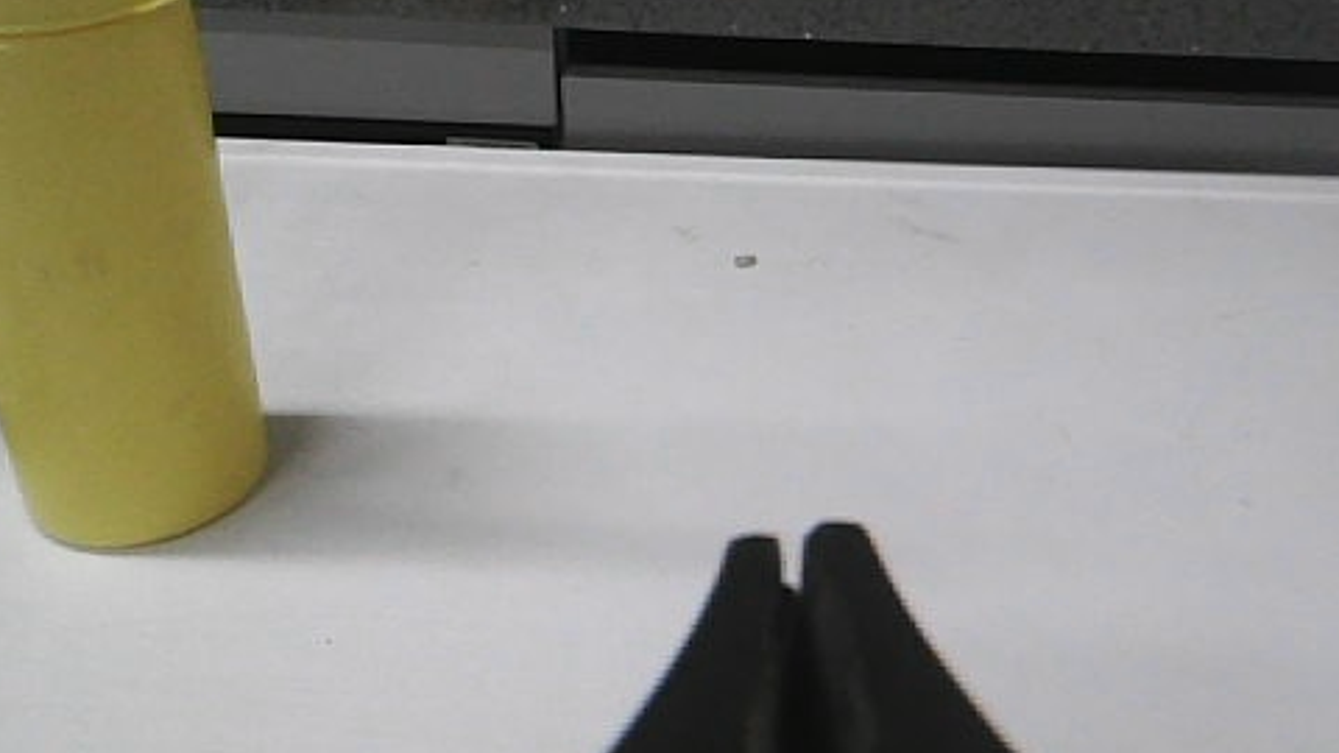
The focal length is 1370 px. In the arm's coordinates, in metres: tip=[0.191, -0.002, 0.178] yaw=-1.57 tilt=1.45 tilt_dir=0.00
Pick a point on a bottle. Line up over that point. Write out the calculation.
Bottle: pixel (57, 48)
Where the gripper would land: below the image
Error right in the image ≈ -0.159 m
Error up in the image ≈ 0.190 m
Image right, in the arm's axes = (cos(yaw), sin(yaw)) = (cos(-1.57), sin(-1.57)) = (0.001, -1.000)
Image up, in the arm's axes = (-sin(yaw), cos(yaw)) = (1.000, 0.001)
Move = error right × image right + error up × image up = -0.159 × (0.001, -1.000) + 0.190 × (1.000, 0.001) = (0.190, 0.159) m
New position = tip + move = (0.191, -0.002) + (0.190, 0.159) = (0.381, 0.157) m
Distance to move = √(0.190² + 0.159²) = 0.248 m
Lined up already (within 0.02 m)? 0.248 ≥ 0.02, so no
